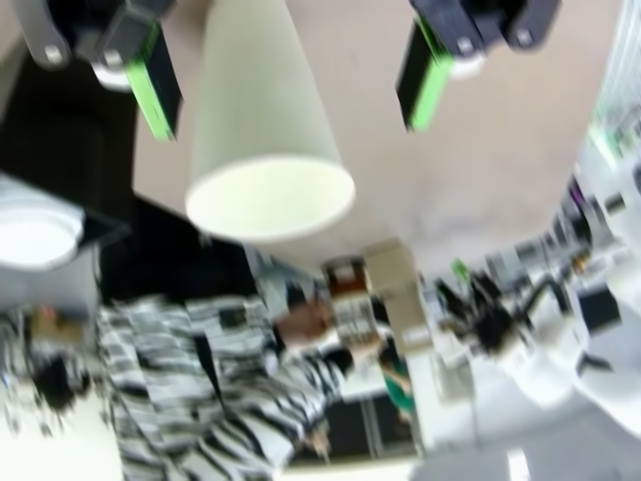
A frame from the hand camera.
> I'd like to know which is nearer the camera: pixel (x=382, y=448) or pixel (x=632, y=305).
pixel (x=632, y=305)
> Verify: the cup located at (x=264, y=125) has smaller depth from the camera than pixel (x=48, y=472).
yes
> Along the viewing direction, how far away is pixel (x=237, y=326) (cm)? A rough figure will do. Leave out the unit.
66
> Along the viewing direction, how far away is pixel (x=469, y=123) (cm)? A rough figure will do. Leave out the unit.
45
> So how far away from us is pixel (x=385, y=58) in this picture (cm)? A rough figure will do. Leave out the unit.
33
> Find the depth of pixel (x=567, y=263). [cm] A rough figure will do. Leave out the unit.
214
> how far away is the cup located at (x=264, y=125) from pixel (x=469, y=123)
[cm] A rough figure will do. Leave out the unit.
36
